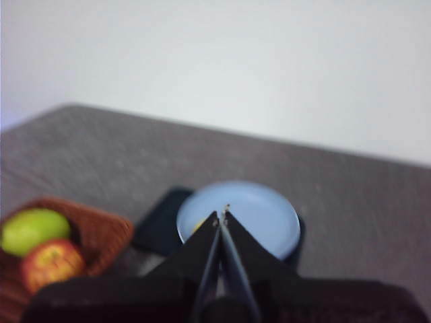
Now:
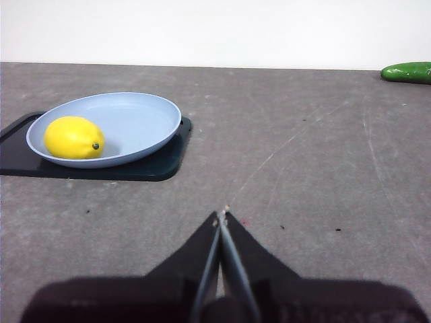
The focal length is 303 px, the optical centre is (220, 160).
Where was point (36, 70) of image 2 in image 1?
[172, 131]
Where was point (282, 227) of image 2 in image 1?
out of view
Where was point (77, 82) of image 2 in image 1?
[205, 152]
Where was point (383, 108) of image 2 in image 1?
out of view
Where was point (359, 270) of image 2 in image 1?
out of view
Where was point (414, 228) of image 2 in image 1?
out of view
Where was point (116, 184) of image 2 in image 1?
hidden
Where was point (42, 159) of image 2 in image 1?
hidden
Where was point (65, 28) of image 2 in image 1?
[200, 99]
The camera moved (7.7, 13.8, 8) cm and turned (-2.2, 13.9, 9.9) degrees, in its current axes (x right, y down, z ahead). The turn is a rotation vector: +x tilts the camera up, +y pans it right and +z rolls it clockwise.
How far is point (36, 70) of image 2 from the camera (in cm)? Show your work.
In image 1: (172, 131)
Lens distortion: small
Without the rotation = (172, 131) rotated by (2.2, -13.9, -9.9) degrees = (86, 133)
Disparity in y = 133 - 70 = 63 px
Pixels from centre = 133 - 160 = -27 px
Depth = (focal length * move down - pixels from centre * move ahead) / disparity = (303 * 13.8 - (-27) * 8) / 63 = (4181.4 - (-216)) / 63 = 4397.4 / 63 = 69.8 cm
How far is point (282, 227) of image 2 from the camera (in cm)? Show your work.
In image 1: out of view, so can't triangulate
Estimated depth: about 29.4 cm
